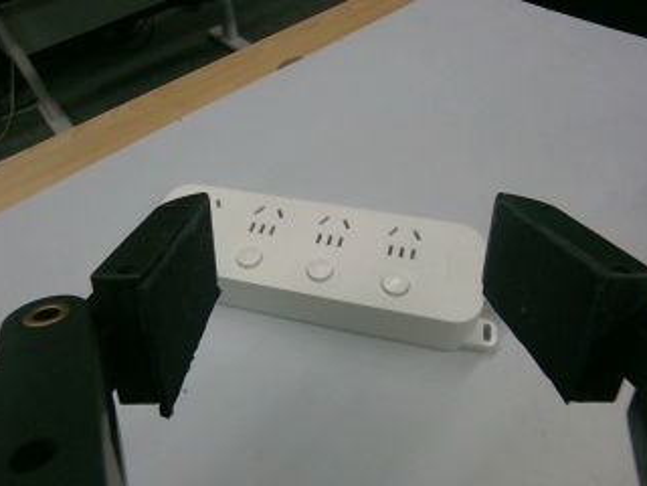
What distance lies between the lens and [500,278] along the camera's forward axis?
10.6 centimetres

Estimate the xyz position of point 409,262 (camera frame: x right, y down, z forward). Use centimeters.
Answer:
(4.8, 1.1, 24.5)

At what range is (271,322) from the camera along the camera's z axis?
0.854 feet

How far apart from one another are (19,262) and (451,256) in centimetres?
29.1

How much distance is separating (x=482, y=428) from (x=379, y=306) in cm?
7.7

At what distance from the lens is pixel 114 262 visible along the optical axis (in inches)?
3.02

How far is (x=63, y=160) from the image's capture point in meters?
0.399

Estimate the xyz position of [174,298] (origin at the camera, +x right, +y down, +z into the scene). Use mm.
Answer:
(-29, 11, 84)

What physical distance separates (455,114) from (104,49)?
7.009ft

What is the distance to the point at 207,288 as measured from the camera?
0.340ft

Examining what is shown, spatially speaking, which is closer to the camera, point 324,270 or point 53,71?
point 324,270

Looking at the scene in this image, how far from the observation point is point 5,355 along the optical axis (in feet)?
0.205

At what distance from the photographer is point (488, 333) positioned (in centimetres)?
24.3

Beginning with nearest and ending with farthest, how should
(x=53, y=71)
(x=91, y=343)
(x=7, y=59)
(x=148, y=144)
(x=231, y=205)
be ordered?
(x=91, y=343)
(x=231, y=205)
(x=148, y=144)
(x=7, y=59)
(x=53, y=71)

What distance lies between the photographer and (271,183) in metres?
0.336

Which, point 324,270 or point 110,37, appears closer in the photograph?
point 324,270

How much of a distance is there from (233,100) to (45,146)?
7.40 inches

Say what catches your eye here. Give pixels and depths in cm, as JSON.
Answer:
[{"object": "strip", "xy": [346, 274], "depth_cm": 24.2}]
